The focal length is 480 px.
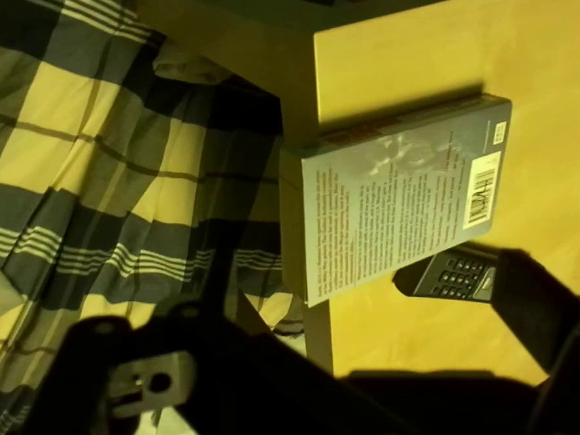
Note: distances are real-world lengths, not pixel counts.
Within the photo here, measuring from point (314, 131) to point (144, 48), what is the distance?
40.9 cm

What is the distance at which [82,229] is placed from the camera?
637 mm

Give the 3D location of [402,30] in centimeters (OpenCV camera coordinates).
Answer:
(6.8, -11.4, 29.5)

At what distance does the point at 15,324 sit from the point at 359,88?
0.611m

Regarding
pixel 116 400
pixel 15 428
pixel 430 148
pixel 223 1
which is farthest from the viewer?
pixel 15 428

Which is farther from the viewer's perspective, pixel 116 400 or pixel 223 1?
pixel 223 1

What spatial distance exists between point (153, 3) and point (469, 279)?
435mm

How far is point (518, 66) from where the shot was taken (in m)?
0.365

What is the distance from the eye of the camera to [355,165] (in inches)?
11.26

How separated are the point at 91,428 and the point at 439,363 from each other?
0.481m

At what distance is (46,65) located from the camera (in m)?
0.543

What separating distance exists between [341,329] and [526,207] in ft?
0.709

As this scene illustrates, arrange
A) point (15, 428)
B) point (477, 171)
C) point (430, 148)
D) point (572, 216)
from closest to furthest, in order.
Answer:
point (430, 148)
point (477, 171)
point (572, 216)
point (15, 428)

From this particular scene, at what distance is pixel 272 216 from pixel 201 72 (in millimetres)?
316

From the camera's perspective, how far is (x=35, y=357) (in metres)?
0.698

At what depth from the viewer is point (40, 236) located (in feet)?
2.079

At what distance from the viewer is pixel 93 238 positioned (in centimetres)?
65.0

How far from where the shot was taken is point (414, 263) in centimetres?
38.8

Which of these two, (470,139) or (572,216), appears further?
(572,216)

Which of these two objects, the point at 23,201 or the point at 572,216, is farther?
the point at 23,201

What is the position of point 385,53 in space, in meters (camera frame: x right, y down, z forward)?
(0.058, -0.100, 0.296)

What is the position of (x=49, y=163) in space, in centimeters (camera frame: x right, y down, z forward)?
(-30.4, -6.9, 59.6)

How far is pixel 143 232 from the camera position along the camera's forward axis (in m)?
0.710
